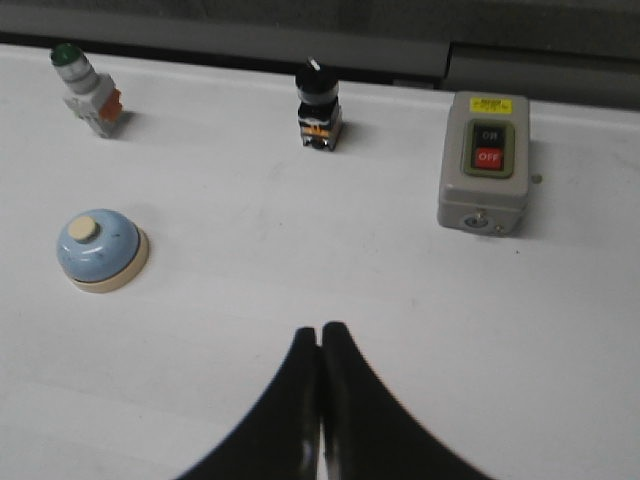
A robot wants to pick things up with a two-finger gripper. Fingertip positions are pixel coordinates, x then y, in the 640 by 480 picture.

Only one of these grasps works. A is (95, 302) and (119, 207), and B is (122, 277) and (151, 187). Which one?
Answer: A

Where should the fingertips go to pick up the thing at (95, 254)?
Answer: [[56, 287], [150, 221]]

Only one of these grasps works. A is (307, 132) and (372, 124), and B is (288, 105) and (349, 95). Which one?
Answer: B

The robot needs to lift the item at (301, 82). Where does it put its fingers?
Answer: [[284, 99], [351, 100]]

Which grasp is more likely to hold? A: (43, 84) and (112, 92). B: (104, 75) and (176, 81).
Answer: A

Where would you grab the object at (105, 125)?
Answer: [[55, 93], [109, 70]]

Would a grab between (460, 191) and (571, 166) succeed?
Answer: No

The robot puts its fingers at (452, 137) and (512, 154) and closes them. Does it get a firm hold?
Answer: No

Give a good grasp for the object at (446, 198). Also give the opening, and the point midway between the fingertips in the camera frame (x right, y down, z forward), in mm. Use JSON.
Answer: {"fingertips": [[428, 160], [534, 171]], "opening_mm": 79, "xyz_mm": [127, -49, 384]}

